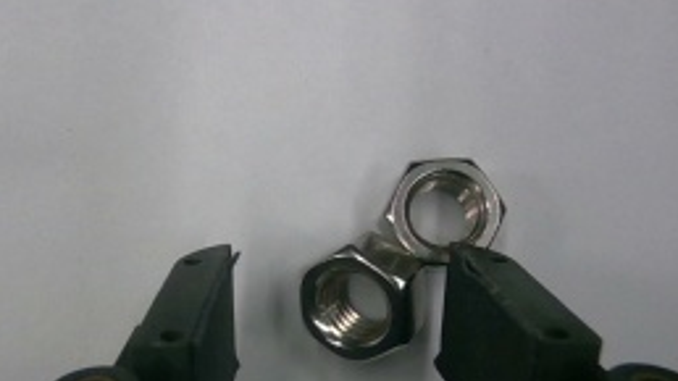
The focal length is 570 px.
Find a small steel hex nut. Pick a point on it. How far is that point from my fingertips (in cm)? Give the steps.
Where the fingertips would meet: pixel (349, 282), depth ~ 11.2 cm
Small steel hex nut: pixel (361, 335), depth ~ 10.8 cm
Forward = object depth - fingertip depth = 10.8 - 11.2 = -0.4 cm
Right of the fingertips ~ 0.2 cm
Down from the fingertips ~ 1.0 cm
Total distance = sqrt(forward**2 + right**2 + down**2) = sqrt((-0.4)**2 + 0.2**2 + 1.0**2) = 1.1 cm
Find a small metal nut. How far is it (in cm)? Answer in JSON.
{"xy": [450, 177], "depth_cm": 11.0}
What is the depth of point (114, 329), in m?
0.12
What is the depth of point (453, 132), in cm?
12.0
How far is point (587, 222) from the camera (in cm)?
11.6
